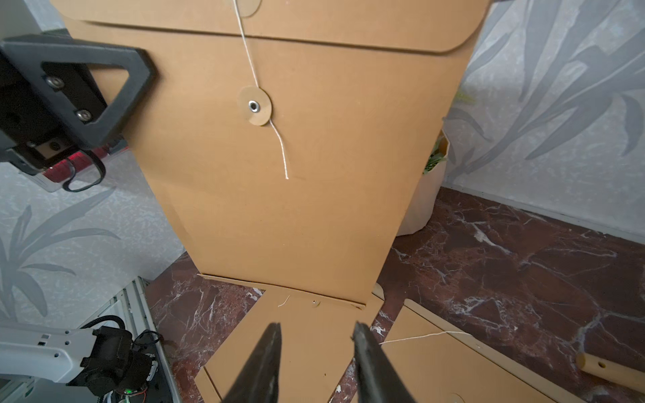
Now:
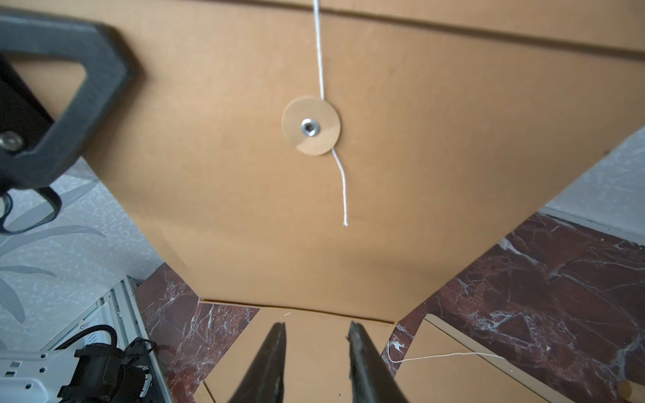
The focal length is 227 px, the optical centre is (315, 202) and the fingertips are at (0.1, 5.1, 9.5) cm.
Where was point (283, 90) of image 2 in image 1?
[235, 82]
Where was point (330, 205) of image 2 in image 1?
[278, 167]
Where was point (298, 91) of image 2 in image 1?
[244, 83]
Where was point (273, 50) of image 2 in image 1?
[227, 59]
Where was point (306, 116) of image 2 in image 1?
[250, 99]
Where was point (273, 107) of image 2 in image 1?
[231, 94]
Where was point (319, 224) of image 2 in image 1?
[276, 186]
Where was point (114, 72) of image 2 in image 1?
[143, 74]
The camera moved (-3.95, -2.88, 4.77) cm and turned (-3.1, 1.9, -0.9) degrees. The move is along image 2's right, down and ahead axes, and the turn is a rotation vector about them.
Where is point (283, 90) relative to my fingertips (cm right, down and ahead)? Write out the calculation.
Match in image 1: (235, 82)
Lens distortion: small
Corrected for the turn = (235, 82) rotated by (3.1, -1.9, 0.9) degrees = (226, 63)
Parallax in x = 226 - 283 = -57 px
Pixels from centre = 226 - 315 = -89 px
Depth = (focal length * move right - pixels from centre * move ahead) / parallax = (227 * (-3.95) - (-89) * 4.77) / (-57) = (-896.65 - (-424.53)) / (-57) = -472.12 / (-57) = 8.3 cm
Right of the camera: about -1.2 cm
Down from the camera: about -3.8 cm
Offset = (right, down, depth) - fingertips = (-1.2, -3.8, 8.3) - (0.1, 5.1, 9.5) = (-1.3, -8.9, -1.2) cm
Would closing now pinch that exact spot? no
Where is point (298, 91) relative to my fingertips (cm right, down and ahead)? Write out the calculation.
Match in image 1: (244, 83)
Lens distortion: small
Corrected for the turn = (244, 83) rotated by (3.1, -1.9, 0.9) degrees = (235, 64)
Parallax in x = 235 - 298 = -63 px
Pixels from centre = 235 - 315 = -80 px
Depth = (focal length * move right - pixels from centre * move ahead) / parallax = (227 * (-3.95) - (-80) * 4.77) / (-63) = (-896.65 - (-381.6)) / (-63) = -515.05 / (-63) = 8.2 cm
Right of the camera: about -0.6 cm
Down from the camera: about -3.7 cm
Offset = (right, down, depth) - fingertips = (-0.6, -3.7, 8.2) - (0.1, 5.1, 9.5) = (-0.7, -8.8, -1.3) cm
Would closing now pinch that exact spot? no
